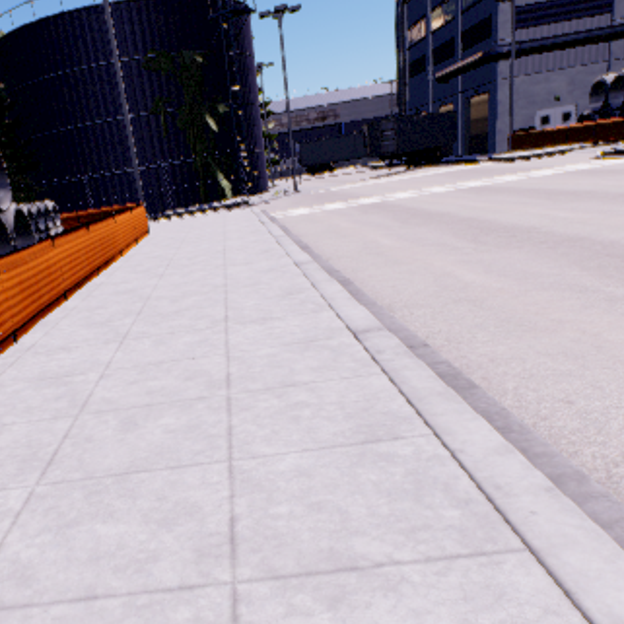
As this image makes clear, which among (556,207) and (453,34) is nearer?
(556,207)

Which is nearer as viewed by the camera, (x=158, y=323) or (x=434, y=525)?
(x=434, y=525)

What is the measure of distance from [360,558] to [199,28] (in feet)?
146

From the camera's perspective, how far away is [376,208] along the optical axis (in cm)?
2325

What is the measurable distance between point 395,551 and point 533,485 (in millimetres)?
850

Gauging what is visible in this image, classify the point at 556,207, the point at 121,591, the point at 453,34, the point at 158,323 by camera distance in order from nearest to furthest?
the point at 121,591 → the point at 158,323 → the point at 556,207 → the point at 453,34

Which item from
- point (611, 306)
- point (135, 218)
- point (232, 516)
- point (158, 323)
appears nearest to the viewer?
point (232, 516)

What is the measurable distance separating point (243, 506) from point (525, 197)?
1823 centimetres

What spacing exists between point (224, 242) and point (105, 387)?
11.7 meters

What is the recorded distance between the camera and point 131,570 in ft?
8.66

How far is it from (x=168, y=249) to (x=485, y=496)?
1488 cm

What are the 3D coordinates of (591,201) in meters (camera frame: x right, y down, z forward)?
(6.36, -2.37, 16.73)

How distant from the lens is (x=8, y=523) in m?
3.13

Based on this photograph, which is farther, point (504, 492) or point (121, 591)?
point (504, 492)

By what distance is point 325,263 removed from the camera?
12.3 metres

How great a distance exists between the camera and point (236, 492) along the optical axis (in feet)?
10.9

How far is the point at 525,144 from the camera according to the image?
50766 millimetres

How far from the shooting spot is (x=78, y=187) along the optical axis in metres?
41.9

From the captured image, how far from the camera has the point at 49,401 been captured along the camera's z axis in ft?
17.2

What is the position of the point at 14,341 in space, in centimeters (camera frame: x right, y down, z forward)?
(-394, 36, 777)

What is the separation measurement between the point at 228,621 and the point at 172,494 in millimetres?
1184

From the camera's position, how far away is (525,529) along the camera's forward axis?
2767mm

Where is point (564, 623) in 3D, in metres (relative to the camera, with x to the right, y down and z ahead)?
(0.88, 1.11, 2.22)
